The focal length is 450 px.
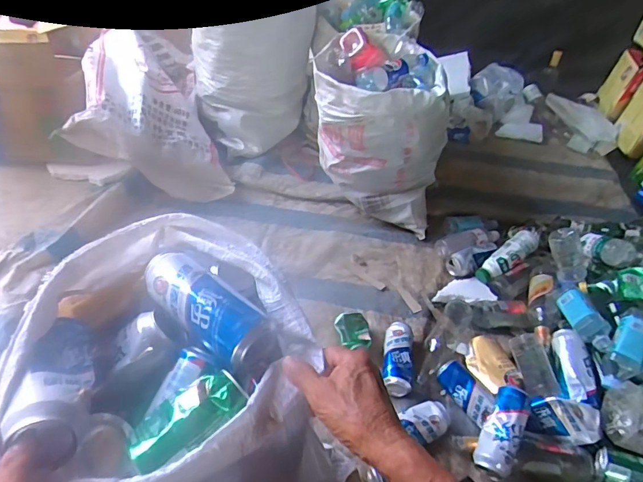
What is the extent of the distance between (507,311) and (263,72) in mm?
1016

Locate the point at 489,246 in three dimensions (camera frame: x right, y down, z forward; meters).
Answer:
(0.494, 0.016, 1.335)

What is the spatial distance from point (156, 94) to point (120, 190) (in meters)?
0.339

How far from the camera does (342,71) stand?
118.5cm

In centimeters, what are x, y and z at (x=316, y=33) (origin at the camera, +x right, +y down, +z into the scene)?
(-1.6, -68.8, 148.1)

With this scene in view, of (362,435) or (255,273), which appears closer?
(362,435)

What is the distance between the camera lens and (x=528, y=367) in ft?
3.235

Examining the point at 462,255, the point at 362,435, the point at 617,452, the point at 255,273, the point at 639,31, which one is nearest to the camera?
the point at 362,435

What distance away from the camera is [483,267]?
1279mm

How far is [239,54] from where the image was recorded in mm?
1375

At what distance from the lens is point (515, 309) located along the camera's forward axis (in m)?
1.180

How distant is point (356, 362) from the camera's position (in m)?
0.418

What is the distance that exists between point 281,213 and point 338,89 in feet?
1.513

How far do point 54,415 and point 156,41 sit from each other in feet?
5.050

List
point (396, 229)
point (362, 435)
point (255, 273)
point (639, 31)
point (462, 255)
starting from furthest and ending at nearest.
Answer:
point (639, 31) → point (396, 229) → point (462, 255) → point (255, 273) → point (362, 435)

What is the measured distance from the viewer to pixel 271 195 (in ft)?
4.871

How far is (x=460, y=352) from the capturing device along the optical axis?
107.9 cm

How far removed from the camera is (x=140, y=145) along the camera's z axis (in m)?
1.267

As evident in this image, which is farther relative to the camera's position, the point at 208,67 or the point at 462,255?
the point at 208,67

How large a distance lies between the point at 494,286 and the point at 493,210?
1.129 feet

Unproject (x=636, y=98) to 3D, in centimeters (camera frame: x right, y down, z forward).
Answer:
(133.8, -60.7, 194.7)

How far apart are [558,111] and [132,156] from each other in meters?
1.784

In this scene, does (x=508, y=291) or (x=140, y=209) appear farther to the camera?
(x=140, y=209)
